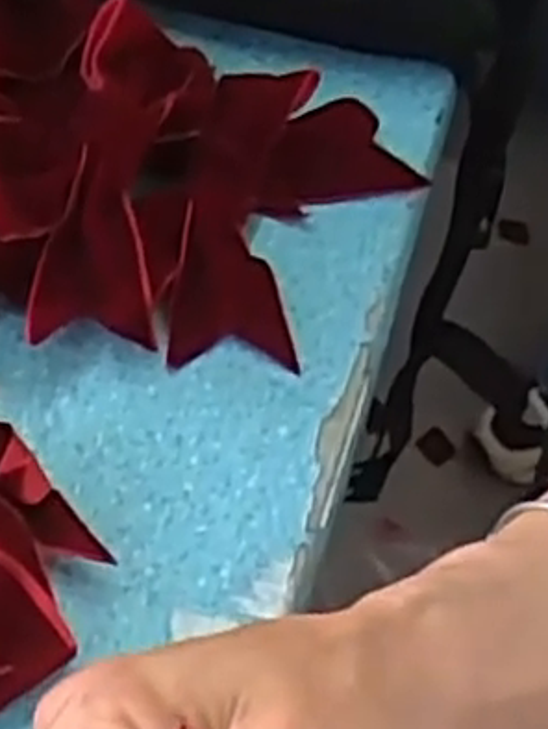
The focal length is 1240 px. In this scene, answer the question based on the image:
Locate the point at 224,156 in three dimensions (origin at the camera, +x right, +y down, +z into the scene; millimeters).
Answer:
(-17, -72, 427)

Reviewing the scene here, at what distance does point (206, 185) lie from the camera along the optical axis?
425 millimetres

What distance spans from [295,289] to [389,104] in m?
0.111

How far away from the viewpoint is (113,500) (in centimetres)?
35.3

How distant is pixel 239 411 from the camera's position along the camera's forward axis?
0.379m

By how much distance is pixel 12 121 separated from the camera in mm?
374

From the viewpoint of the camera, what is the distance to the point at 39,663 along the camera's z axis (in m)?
0.306

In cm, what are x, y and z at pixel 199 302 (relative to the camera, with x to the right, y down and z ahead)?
(-2.4, -1.9, 38.6)

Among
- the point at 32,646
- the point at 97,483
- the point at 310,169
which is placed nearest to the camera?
the point at 32,646

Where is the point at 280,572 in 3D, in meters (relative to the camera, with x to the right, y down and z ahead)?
(0.001, 0.057, 0.347)

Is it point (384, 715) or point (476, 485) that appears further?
point (476, 485)

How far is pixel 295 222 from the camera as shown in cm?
43.1

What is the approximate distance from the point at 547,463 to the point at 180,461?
0.940m

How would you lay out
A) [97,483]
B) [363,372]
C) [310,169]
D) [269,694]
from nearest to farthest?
[269,694] → [97,483] → [363,372] → [310,169]

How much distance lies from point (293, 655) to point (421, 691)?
1.13 inches

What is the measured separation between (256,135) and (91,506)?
15.0cm

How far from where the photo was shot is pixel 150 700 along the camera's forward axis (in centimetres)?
23.1

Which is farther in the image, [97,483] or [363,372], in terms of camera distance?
[363,372]

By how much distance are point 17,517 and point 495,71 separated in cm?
28.6

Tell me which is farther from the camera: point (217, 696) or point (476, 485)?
point (476, 485)

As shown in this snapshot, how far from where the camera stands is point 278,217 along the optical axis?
43.1 centimetres

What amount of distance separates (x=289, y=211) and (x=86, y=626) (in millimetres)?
171

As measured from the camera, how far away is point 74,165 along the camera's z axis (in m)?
0.379
